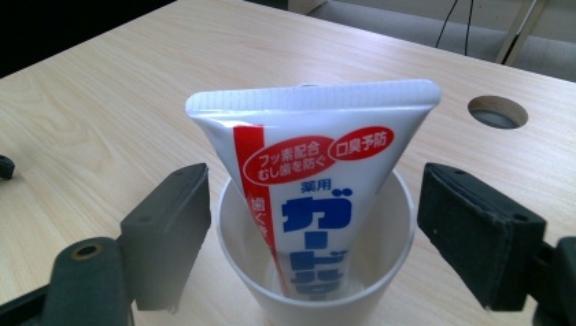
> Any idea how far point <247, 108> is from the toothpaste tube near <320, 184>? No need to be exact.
3 centimetres
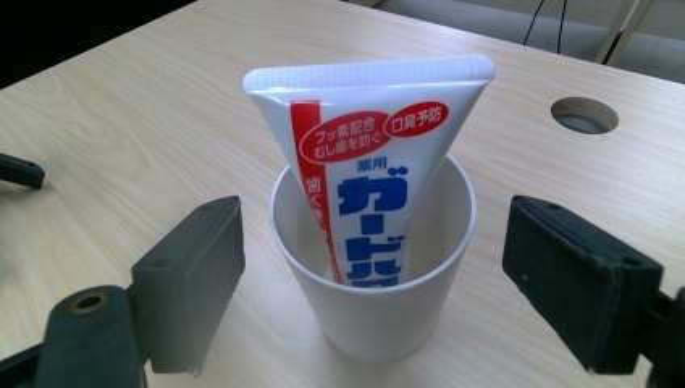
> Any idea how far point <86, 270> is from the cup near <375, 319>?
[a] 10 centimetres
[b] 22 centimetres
[b]
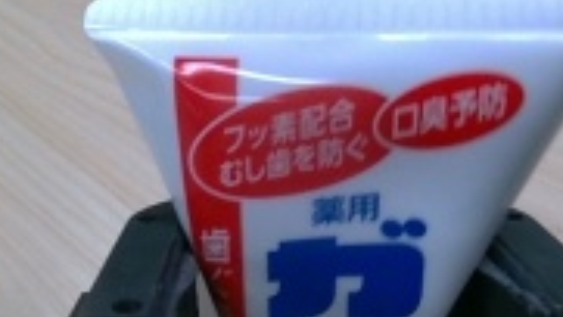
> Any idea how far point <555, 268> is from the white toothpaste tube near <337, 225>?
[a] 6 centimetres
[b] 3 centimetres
[b]
